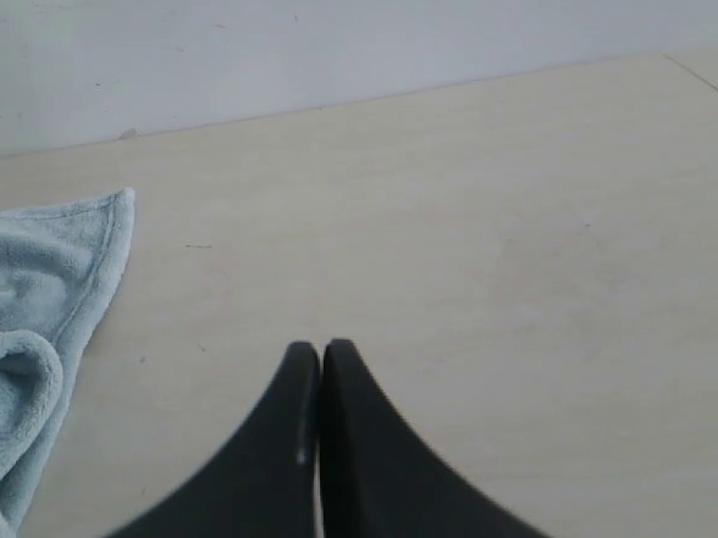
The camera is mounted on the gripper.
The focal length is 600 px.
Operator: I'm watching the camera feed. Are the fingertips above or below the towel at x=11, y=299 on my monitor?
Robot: Below
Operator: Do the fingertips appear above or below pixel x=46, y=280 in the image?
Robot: Below
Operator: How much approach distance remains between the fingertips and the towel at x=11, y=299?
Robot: About 30cm
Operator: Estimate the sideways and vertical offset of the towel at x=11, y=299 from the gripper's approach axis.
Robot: Left: 23cm, then down: 14cm
